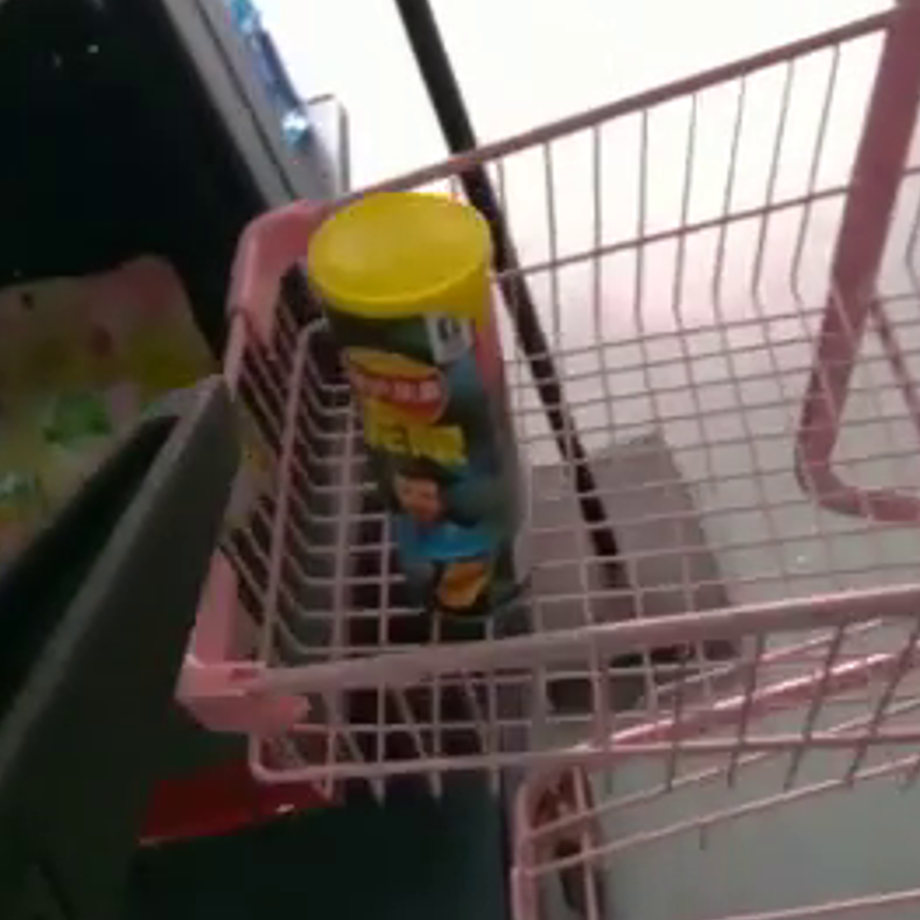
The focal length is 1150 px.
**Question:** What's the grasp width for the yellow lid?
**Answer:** 6.7 cm

